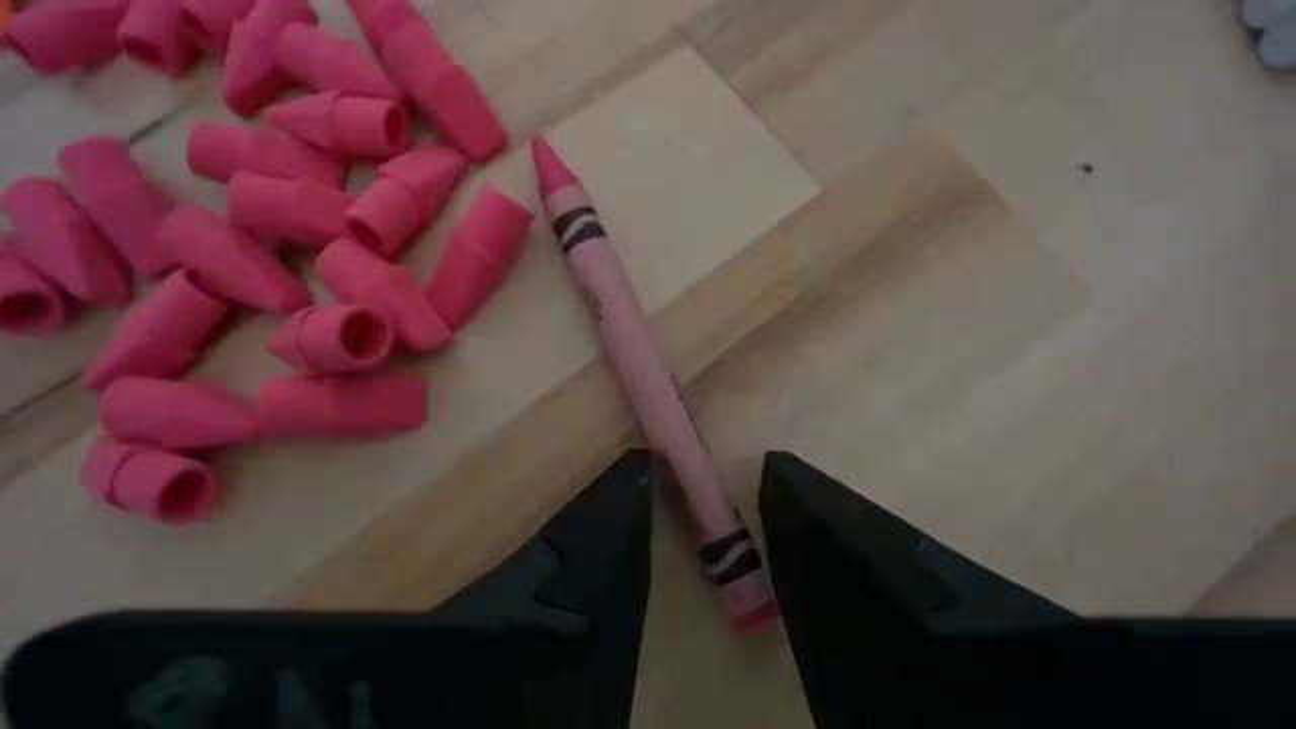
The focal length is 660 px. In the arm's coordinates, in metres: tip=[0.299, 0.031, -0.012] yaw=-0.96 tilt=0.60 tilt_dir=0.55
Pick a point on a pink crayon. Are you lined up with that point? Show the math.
Pink crayon: at (638, 373)
Where the gripper would land if lowered vertically: (712, 484)
Gap right in the image ≈ -0.013 m
Gap up in the image ≈ 0.019 m
Image right, in the arm's axes = (cos(yaw), sin(yaw)) = (cos(-0.96), sin(-0.96)) = (0.574, -0.819)
Image up, in the arm's axes = (-sin(yaw), cos(yaw)) = (0.819, 0.574)
Move = gap right × image right + gap up × image up = -0.013 × (0.574, -0.819) + 0.019 × (0.819, 0.574) = (0.008, 0.022) m
Goal = tip + move = (0.299, 0.031) + (0.008, 0.022) = (0.307, 0.053) m
Length of the move = √(0.008² + 0.022²) = 0.023 m
Lined up (within 0.02 m)? 0.023 ≥ 0.02, so no
